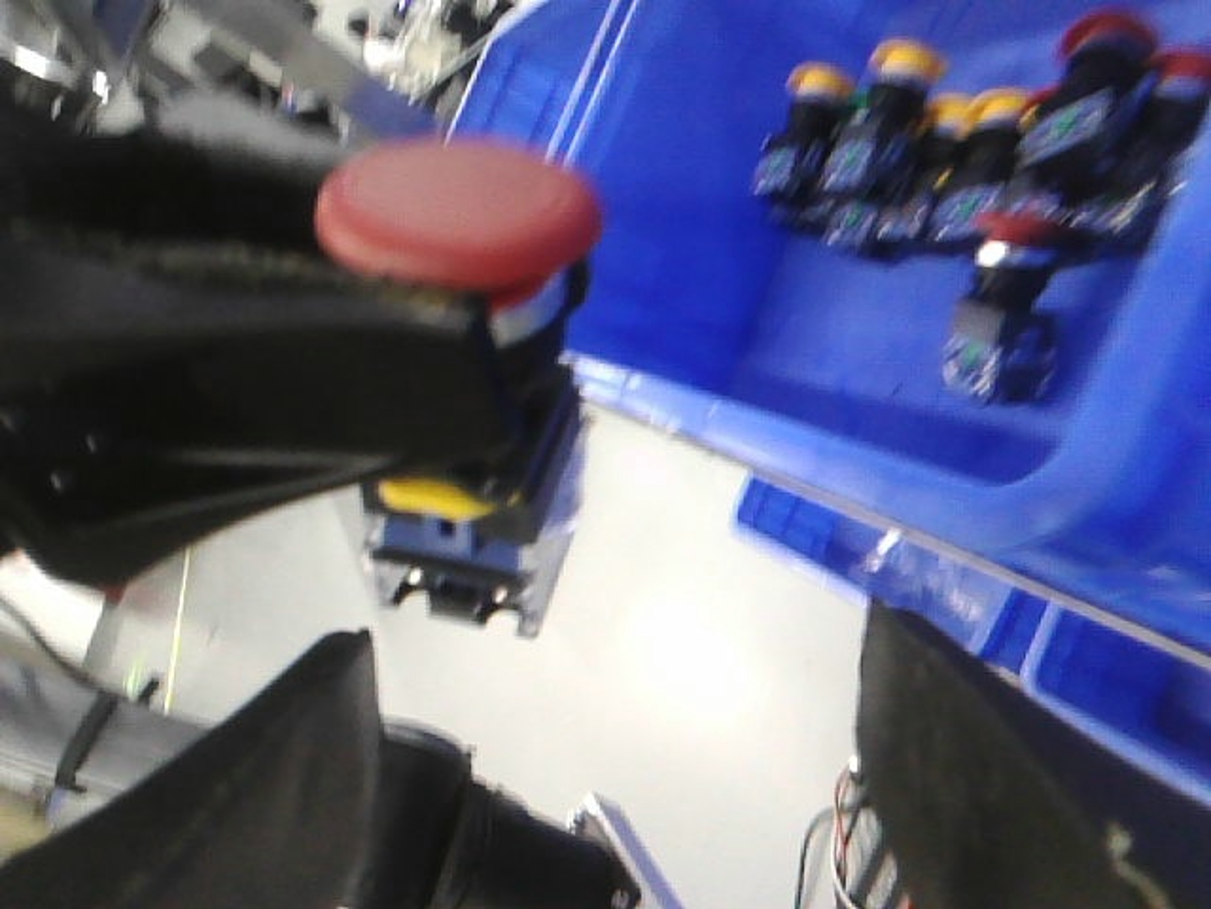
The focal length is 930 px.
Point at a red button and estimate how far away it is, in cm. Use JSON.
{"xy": [468, 213], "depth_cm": 12.5}
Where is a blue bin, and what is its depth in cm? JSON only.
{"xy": [784, 351], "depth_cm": 57.0}
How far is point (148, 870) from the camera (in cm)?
6.7
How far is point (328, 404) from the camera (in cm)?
12.6
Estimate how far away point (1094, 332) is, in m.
0.390
